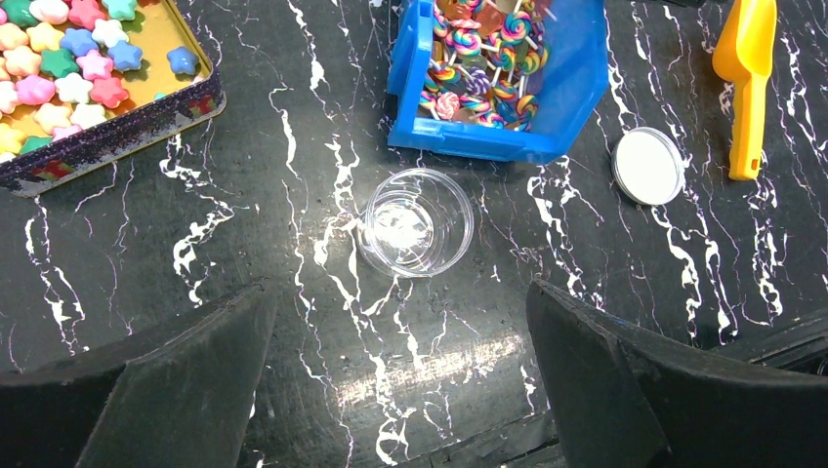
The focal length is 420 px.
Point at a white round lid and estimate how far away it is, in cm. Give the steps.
Position in the image: (647, 166)
Endpoints: (621, 139), (676, 194)
Size in pixels = √((676 − 621)² + (194 − 139)²) = 78 px
True size ≈ 8.5 cm
Depth = focal length × true size / size in pixels = 420 × 8.5 / 78 = 45.8 cm
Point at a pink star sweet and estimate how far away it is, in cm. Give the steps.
Position in the image: (96, 63)
Endpoints: (82, 71), (111, 59)
Size in pixels = √((111 − 82)² + (71 − 59)²) = 31 px
True size ≈ 2.3 cm
Depth = focal length × true size / size in pixels = 420 × 2.3 / 31 = 31.2 cm
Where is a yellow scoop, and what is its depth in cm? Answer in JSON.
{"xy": [743, 56], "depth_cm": 45.9}
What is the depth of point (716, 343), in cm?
44.2
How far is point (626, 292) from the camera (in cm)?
42.4
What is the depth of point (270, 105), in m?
0.366
